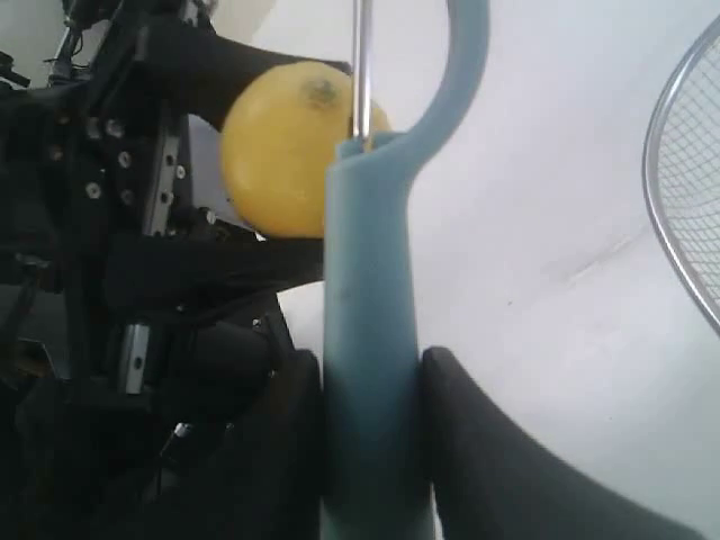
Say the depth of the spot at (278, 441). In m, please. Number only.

0.079

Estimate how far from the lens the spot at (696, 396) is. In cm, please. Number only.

27.4

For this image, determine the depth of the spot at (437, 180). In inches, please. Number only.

18.8

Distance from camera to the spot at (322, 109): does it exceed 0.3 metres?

no

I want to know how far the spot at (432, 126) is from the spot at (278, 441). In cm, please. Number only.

7.1

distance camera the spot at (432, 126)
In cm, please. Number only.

11.8

